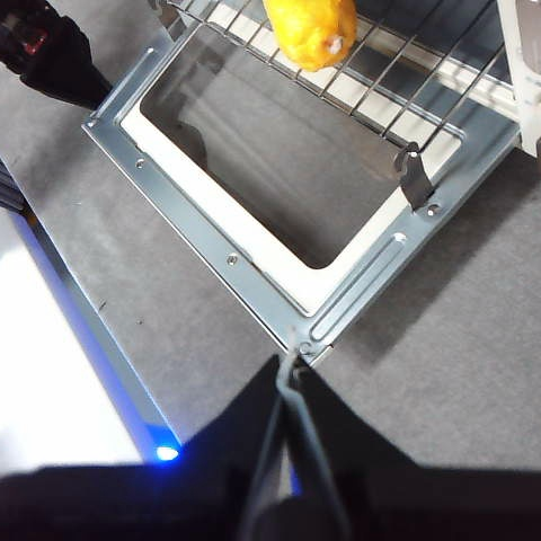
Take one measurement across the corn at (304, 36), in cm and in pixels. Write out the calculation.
True size ~ 4.1 cm
Endpoints: (274, 36), (355, 36)
Size in pixels = 355 - 274 = 81 px
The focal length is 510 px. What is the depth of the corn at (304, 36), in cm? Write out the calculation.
Distance from the camera = focal length * true size / size in pixels = 510 * 4.1 / 81 = 25.8 cm
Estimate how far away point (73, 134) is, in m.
0.493
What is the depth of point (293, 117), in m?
0.375
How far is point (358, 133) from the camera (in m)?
0.344
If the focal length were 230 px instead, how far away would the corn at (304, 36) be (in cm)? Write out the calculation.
Distance from the camera = focal length * true size / size in pixels = 230 * 4.1 / 81 = 11.6 cm
